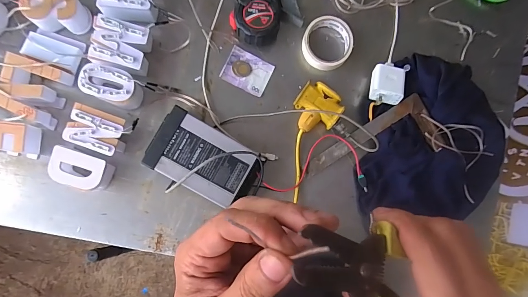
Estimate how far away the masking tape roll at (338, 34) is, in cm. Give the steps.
Edges: (327, 15), (327, 71)
Physical span ≈ 10.2 cm
Span in the image = 71 − 15 = 56 px
Focal length ≈ 320 px
Depth = focal length × physical span ÷ span in the image = 320 × 10.2 ÷ 56 = 58.3 cm
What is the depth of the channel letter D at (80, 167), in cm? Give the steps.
Edges: (48, 161), (110, 180)
Physical span ≈ 10.7 cm
Span in the image = √((110 − 48)² + (180 − 161)²) = 65 px
Depth = focal length × physical span ÷ span in the image = 320 × 10.7 ÷ 65 = 52.7 cm
